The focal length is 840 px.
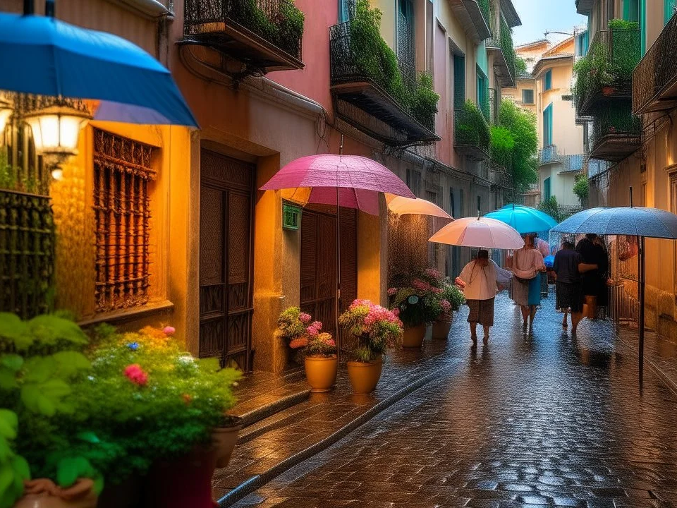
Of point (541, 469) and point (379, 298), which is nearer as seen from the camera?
point (541, 469)

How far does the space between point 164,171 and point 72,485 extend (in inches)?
206

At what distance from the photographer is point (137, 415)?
390cm

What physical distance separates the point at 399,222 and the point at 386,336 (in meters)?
7.99

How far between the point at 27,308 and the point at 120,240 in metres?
1.98

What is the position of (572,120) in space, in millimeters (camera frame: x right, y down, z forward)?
(13076, -7477, 46791)

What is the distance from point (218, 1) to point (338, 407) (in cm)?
444

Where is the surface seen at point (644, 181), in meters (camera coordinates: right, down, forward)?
(6.84, -1.61, 18.61)

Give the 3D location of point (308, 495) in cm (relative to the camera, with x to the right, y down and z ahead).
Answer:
(-21, 172, 604)

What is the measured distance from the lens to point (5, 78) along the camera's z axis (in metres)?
3.36

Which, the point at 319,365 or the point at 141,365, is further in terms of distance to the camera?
the point at 319,365

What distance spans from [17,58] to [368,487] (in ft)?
13.2

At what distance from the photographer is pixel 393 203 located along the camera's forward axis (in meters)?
15.2

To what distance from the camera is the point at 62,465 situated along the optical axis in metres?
3.46

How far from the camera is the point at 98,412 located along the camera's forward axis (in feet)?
12.5

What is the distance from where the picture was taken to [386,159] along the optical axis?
16.7 m

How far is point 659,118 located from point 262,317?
32.1ft

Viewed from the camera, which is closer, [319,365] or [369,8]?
[319,365]

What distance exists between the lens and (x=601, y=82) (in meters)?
19.2

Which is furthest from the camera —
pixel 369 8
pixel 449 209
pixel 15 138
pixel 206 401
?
pixel 449 209

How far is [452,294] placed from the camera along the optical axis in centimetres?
1574

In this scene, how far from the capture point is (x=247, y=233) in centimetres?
1096

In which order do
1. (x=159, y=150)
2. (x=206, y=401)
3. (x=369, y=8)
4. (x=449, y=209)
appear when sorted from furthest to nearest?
(x=449, y=209)
(x=369, y=8)
(x=159, y=150)
(x=206, y=401)
